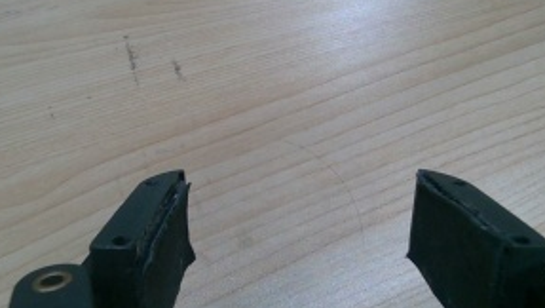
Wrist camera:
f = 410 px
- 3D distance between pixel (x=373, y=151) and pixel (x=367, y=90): 36 mm
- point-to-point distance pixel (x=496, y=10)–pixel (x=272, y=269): 191 mm
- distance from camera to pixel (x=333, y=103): 192 mm
